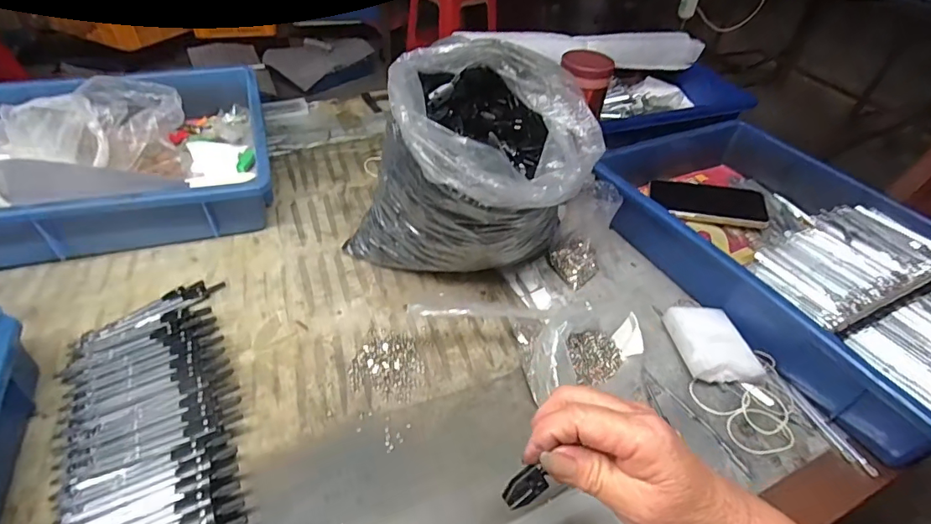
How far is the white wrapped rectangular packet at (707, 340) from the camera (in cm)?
46.4
